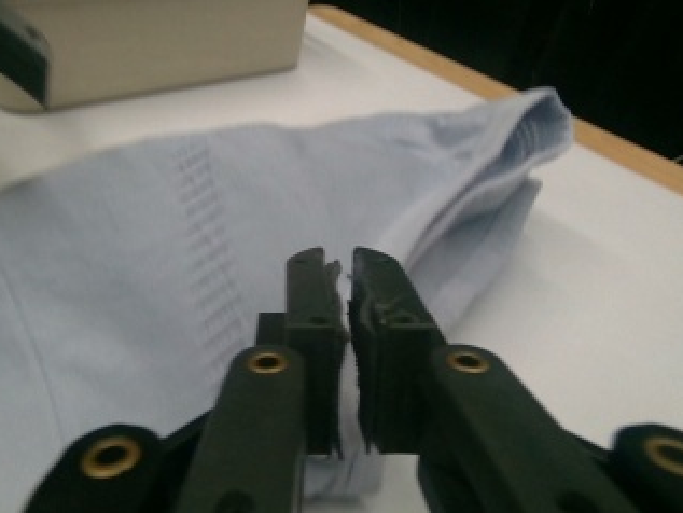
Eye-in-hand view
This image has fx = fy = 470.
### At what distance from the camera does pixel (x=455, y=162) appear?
That's 23.0 centimetres.

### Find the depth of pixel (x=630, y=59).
About 144.2 centimetres from the camera.

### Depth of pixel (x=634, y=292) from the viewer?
It's roughly 25.4 centimetres from the lens.

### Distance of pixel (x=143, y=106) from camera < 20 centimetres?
No.

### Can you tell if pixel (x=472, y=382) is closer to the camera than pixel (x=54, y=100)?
Yes.

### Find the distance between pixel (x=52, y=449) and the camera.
Roughly 13.5 centimetres from the viewpoint.

